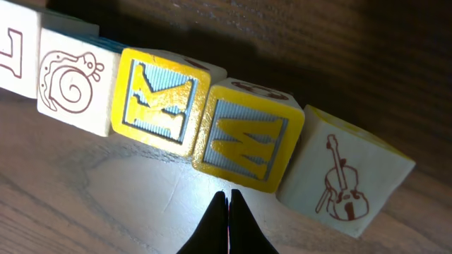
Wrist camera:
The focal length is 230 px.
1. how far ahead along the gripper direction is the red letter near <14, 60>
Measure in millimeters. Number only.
11
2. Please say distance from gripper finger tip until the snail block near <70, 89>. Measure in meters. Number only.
0.072
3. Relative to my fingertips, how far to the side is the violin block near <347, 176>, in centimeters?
right by 3.7
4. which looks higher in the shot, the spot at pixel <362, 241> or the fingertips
the fingertips
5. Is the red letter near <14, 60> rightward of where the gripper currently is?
no
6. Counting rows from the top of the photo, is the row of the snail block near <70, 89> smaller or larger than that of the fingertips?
smaller
